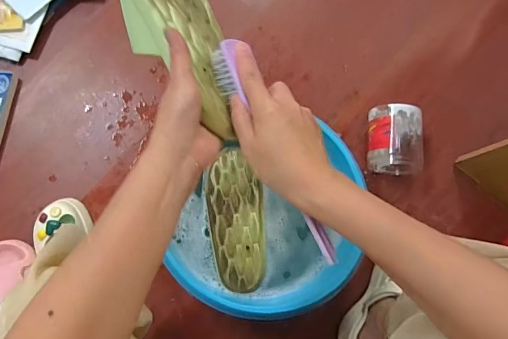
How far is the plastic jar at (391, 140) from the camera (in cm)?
76.5
